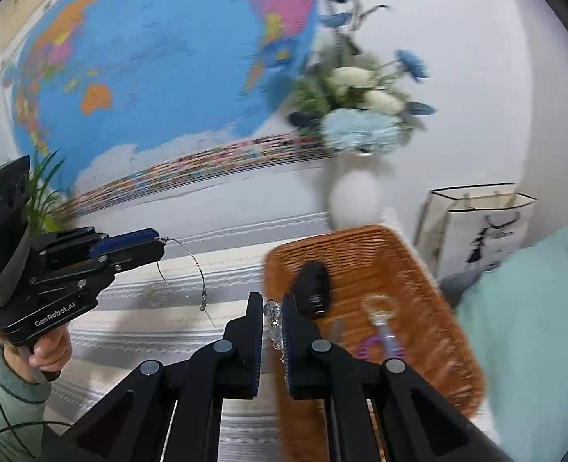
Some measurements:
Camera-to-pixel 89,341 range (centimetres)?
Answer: 30.4 cm
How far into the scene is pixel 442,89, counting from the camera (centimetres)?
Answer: 33.7 cm
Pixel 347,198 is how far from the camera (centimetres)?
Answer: 36.5 cm
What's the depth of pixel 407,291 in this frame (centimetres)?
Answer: 26.5 cm
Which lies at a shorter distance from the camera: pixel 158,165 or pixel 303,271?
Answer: Pixel 303,271
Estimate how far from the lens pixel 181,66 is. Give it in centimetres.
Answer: 31.9 cm
